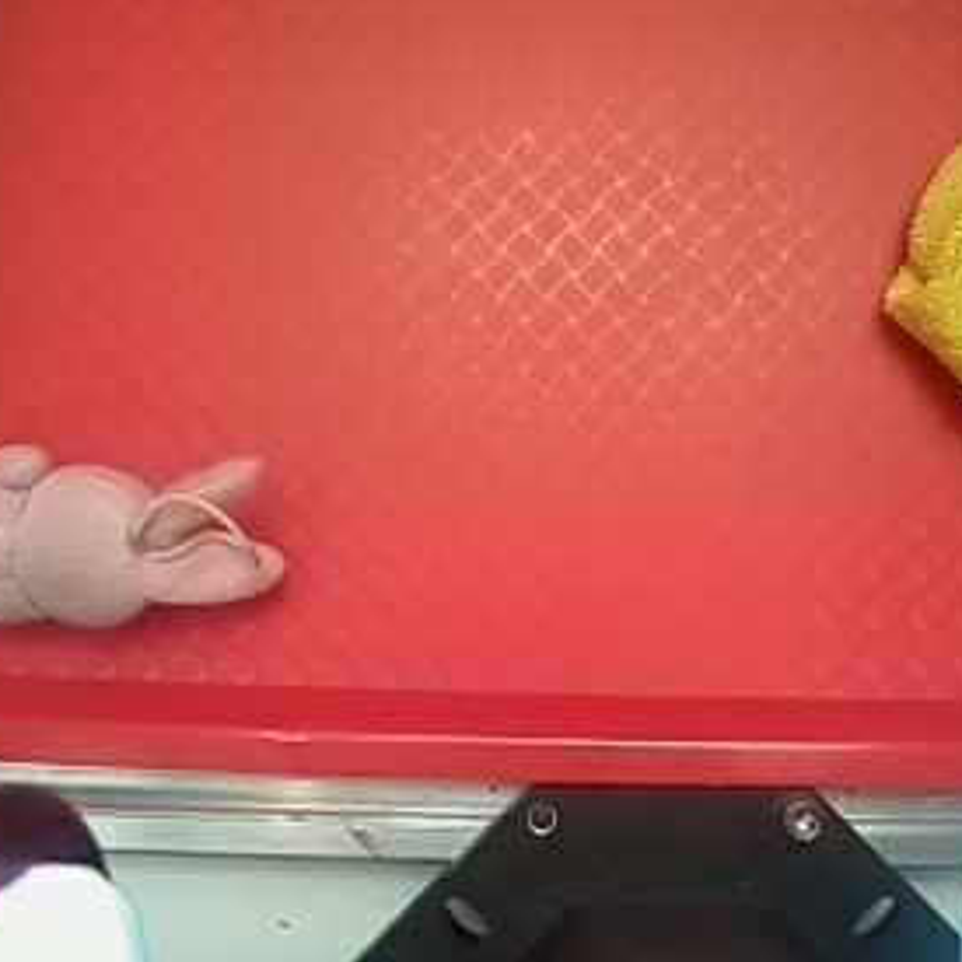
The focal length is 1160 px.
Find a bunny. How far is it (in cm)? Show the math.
Position in the image: (15, 540)
Opposite edges: (78, 623), (84, 466)
Span in the image = √((84 - 78)² + (623 - 466)²) = 157 px
Real span ≈ 3.8 cm
Distance = focal length × real span / span in the image = 1160 × 3.8 / 157 = 28.1 cm
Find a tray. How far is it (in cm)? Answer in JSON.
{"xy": [442, 120], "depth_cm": 30.7}
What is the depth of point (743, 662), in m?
0.29
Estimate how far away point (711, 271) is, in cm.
30.3
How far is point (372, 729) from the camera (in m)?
0.28
